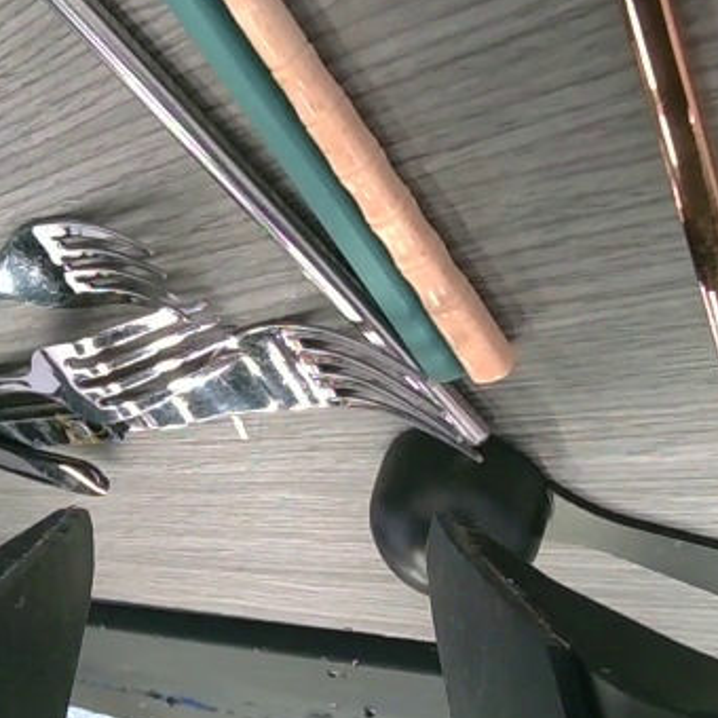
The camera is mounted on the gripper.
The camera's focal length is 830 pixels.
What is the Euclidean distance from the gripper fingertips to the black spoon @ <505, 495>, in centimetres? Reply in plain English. Right now, the black spoon @ <505, 495> is 5.2 cm from the gripper tips.
